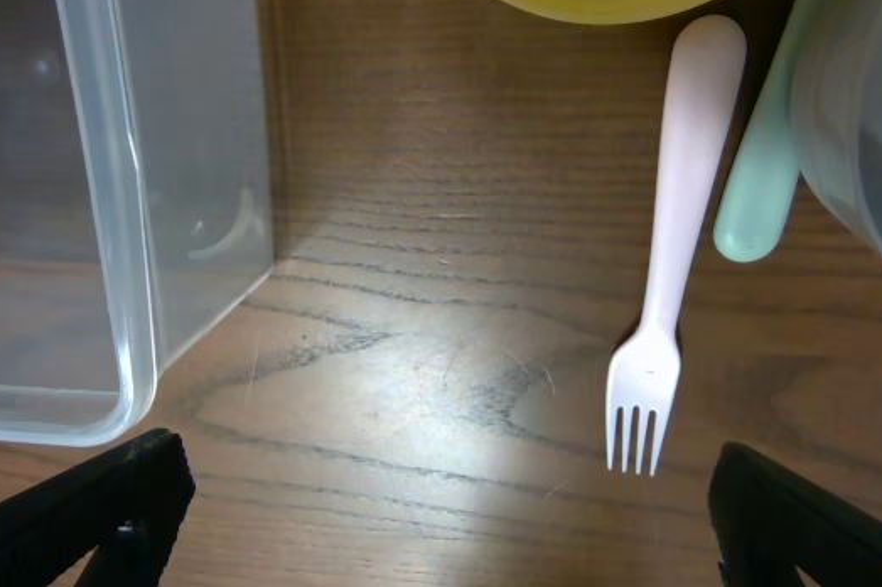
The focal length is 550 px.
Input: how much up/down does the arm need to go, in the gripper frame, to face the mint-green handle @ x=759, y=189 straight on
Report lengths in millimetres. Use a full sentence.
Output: Aligning the fingers with the mint-green handle @ x=759, y=189, as seen in the wrist camera, takes a vertical move of 25 millimetres up.
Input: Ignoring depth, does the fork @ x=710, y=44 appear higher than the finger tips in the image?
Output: Yes.
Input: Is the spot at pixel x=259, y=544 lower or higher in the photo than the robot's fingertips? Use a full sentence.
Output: The spot at pixel x=259, y=544 is lower in the photo.
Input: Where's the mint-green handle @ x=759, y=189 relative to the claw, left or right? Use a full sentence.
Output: Aligning the TCP with the mint-green handle @ x=759, y=189 requires a shift to the right.
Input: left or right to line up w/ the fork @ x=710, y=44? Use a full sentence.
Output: Relative to the end effector, the fork @ x=710, y=44 falls on the right.
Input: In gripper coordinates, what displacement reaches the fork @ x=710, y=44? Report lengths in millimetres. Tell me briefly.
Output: You'd move 81 millimetres right, 68 millimetres up and 109 millimetres forward.
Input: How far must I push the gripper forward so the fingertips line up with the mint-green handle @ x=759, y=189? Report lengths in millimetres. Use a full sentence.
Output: The gripper's remaining advance to be level with the mint-green handle @ x=759, y=189 is 100 millimetres.
